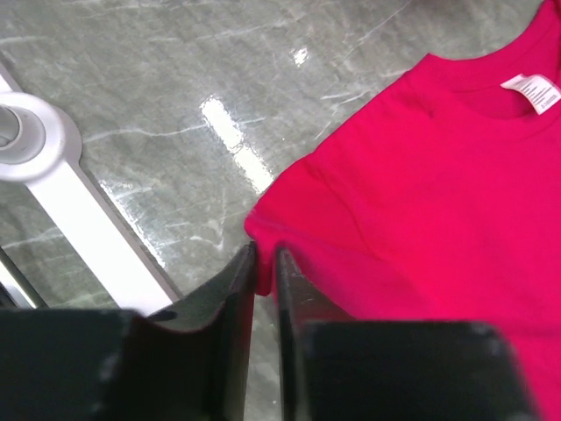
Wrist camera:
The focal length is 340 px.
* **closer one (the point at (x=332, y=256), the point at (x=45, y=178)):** The point at (x=45, y=178)
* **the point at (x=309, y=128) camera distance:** 268 millimeters
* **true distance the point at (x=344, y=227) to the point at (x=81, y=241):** 184 millimeters
